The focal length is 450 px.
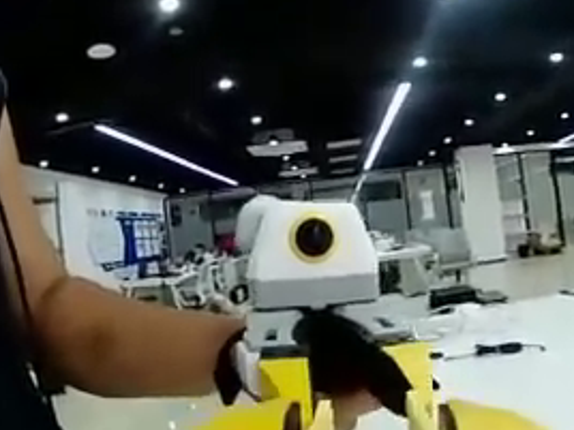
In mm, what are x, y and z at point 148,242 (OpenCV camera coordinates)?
(-1920, 380, 6039)

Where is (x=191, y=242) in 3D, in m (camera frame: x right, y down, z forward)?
(-1.305, 0.375, 6.058)

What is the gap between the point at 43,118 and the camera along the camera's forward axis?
4437 mm

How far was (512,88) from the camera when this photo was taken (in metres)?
4.26

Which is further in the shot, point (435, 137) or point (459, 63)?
point (435, 137)

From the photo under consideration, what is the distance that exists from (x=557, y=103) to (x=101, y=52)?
15.335 ft

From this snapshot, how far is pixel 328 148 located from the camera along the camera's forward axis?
5.23m

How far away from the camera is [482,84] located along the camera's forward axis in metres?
4.18

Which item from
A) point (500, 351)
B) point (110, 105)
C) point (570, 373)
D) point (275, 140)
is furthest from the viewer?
point (275, 140)

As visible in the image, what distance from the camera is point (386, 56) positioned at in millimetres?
3691

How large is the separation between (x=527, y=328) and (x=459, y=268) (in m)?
4.38

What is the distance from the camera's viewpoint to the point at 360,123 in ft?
15.93

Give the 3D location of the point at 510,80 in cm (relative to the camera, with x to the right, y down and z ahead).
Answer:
(224.7, -140.4, 406.5)

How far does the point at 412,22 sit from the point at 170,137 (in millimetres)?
3201

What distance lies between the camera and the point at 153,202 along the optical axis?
20.645 feet

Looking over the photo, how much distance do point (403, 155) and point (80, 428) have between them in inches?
176.49

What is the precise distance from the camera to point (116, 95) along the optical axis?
411.4cm

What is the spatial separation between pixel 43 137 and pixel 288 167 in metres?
3.12

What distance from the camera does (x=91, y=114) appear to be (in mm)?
4493

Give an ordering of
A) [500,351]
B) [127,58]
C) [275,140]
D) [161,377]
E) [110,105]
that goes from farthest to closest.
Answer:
[275,140], [110,105], [127,58], [500,351], [161,377]

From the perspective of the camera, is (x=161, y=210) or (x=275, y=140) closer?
(x=275, y=140)

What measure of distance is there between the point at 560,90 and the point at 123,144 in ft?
16.95

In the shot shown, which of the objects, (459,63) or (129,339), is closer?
(129,339)
